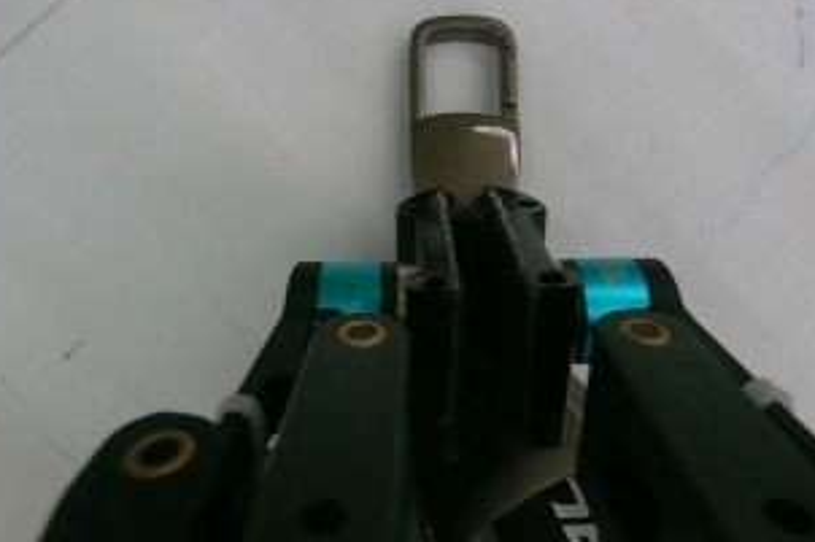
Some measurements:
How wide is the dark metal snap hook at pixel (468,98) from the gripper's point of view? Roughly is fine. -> about 2 centimeters
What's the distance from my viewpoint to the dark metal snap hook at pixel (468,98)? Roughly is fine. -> about 12 centimeters
